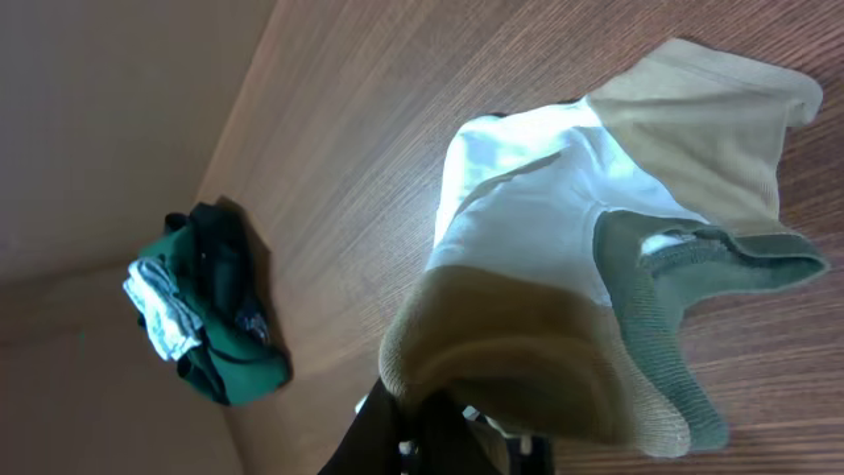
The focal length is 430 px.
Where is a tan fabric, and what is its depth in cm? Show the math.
Location: (699, 110)
Edges: (677, 199), (718, 51)
Span in the image = √((718 - 677)² + (199 - 51)²) = 154 px
True span ≈ 7.2 cm
Distance = focal length × true span / span in the image = 430 × 7.2 / 154 = 20.1 cm
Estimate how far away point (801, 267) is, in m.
0.194
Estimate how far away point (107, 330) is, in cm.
86.6
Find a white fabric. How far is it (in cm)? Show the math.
Location: (174, 323)
Edges: (132, 264), (187, 350)
Span in the image = √((187 - 132)² + (350 - 264)²) = 102 px
True span ≈ 14.0 cm
Distance = focal length × true span / span in the image = 430 × 14.0 / 102 = 59.0 cm
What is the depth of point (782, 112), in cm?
18.8
